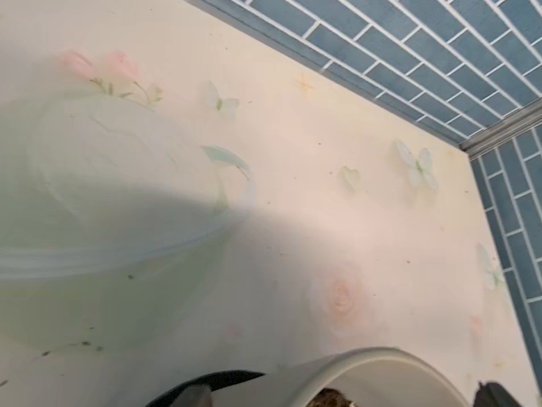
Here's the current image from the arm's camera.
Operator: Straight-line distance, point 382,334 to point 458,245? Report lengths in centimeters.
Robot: That's roughly 26.3 cm.
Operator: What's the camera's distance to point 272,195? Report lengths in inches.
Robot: 16.2 in or so.
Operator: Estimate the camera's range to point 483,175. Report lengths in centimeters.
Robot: Maybe 75.1 cm.
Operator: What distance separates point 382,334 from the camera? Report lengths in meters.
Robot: Approximately 0.430 m.
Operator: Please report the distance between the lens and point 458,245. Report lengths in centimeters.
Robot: About 60.1 cm.
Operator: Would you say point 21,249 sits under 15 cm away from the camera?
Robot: No.
